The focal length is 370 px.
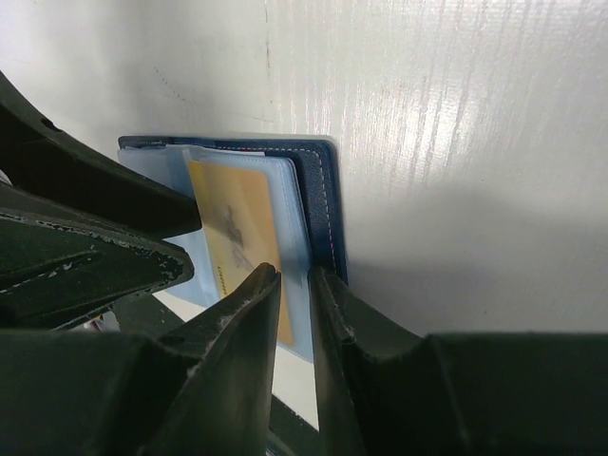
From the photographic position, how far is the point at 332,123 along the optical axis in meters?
0.124

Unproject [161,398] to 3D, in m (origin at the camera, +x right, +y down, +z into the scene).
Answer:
(-0.014, 0.017, 0.036)

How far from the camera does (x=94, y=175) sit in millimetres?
168

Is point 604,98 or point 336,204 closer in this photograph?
point 604,98

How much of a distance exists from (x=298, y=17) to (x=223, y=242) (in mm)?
104

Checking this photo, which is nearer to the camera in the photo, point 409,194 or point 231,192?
point 409,194

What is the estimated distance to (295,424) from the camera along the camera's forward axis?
225 millimetres

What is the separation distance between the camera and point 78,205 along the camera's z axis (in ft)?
0.562

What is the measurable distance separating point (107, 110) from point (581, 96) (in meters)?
0.241

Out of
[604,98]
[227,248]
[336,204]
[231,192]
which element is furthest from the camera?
[227,248]

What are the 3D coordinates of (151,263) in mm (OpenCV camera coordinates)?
(-61, 16, 151)

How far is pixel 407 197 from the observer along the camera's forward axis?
0.380 ft

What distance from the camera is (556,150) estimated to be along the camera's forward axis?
8.5cm

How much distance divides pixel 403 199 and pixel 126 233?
105 millimetres

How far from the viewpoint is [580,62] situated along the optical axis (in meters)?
0.077

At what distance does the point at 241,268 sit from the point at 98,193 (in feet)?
0.245

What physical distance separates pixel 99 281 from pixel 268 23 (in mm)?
117

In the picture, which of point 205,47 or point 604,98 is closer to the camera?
point 604,98

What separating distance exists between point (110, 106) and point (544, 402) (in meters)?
0.255

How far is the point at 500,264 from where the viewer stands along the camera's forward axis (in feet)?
0.341

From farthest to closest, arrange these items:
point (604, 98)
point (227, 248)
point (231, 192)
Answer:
point (227, 248) → point (231, 192) → point (604, 98)

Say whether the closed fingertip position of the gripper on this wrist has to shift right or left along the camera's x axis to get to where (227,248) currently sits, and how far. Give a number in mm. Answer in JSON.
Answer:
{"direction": "left", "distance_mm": 33}

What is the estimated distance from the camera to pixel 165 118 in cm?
19.0

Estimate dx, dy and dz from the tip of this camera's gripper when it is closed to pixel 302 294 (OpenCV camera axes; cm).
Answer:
(0.3, 1.0, 0.8)

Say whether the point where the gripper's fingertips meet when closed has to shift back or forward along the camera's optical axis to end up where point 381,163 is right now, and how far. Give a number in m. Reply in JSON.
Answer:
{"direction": "back", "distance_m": 0.032}

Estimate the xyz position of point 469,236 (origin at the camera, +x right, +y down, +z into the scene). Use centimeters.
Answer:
(4.8, 0.3, 10.7)

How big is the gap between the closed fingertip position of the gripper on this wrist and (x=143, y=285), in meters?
0.063
